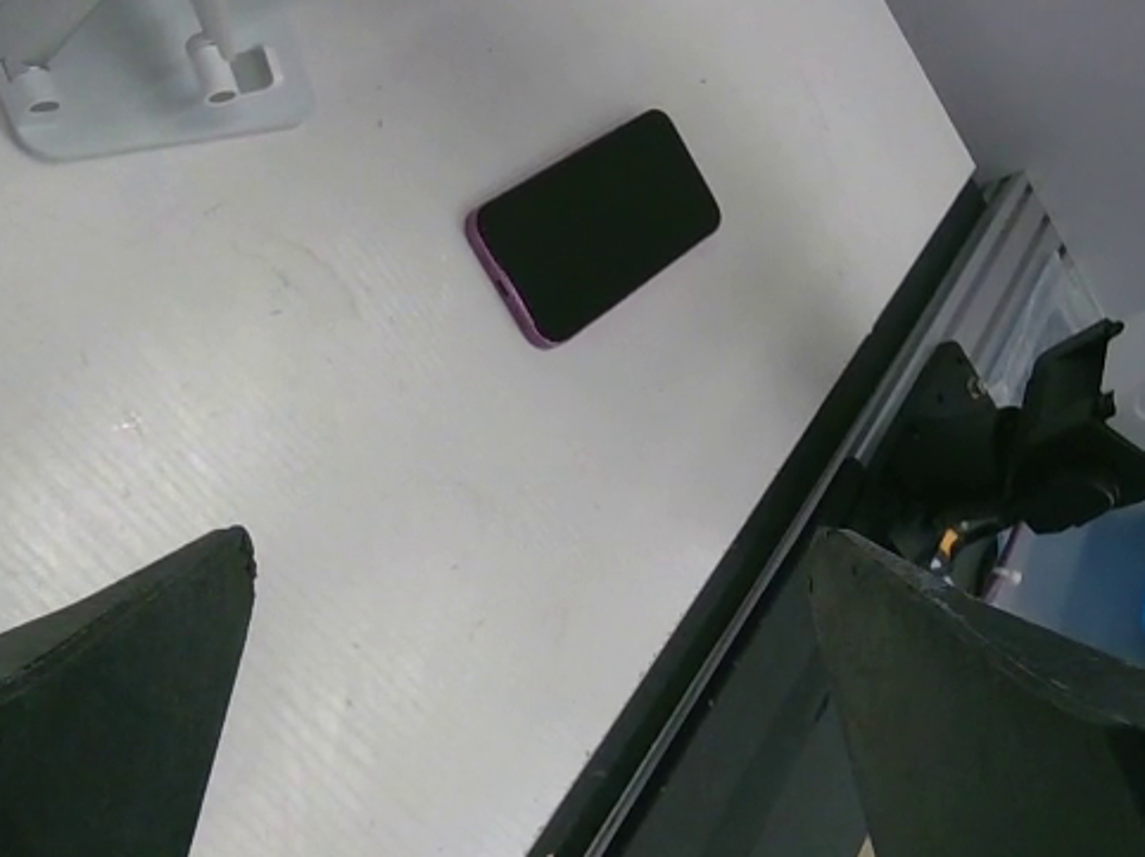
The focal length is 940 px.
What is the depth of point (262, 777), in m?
0.318
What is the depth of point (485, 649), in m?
0.378
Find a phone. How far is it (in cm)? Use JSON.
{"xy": [573, 238], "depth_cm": 43.1}
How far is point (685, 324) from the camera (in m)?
0.475
